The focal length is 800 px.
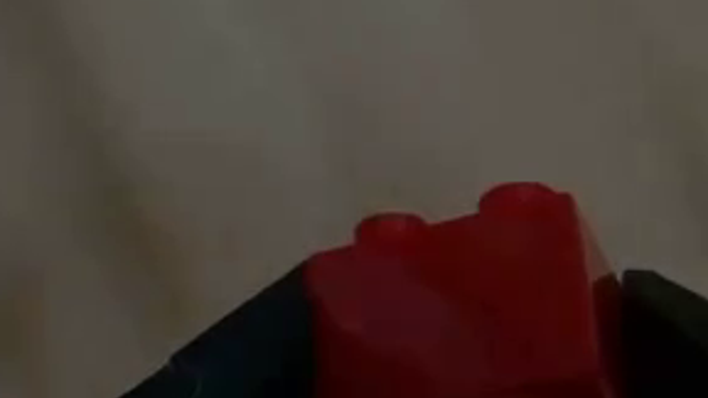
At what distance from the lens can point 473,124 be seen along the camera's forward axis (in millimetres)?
202

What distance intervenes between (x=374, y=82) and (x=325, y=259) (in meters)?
0.11

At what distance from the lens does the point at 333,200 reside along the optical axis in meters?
0.20

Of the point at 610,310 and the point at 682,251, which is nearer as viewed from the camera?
the point at 610,310

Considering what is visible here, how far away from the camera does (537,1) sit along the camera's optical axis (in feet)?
0.66

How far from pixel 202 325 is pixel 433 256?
0.12 m

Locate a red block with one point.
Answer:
(465,320)

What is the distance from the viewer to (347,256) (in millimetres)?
92

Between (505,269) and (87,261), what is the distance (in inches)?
5.44

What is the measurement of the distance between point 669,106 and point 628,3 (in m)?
0.03

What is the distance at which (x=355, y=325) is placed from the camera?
3.50 inches

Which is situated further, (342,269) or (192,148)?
(192,148)

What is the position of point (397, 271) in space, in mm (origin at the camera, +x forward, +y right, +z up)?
(90, 5, -8)

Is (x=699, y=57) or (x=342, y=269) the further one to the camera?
(x=699, y=57)

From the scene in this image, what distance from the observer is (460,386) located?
0.08m

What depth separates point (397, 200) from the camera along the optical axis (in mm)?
202

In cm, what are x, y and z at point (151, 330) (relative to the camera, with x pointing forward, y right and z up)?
(20.1, -4.9, -3.2)

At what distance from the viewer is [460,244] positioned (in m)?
0.09
